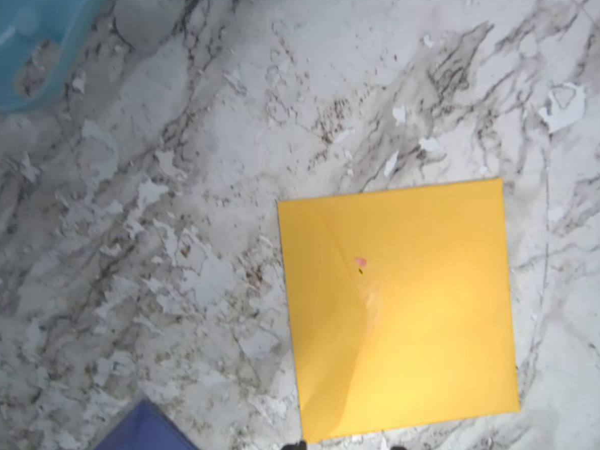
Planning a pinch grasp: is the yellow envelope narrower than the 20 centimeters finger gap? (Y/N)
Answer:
Y
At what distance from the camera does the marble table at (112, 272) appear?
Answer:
approx. 15.9 centimeters
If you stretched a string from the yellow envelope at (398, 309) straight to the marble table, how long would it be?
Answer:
approx. 13.6 centimeters
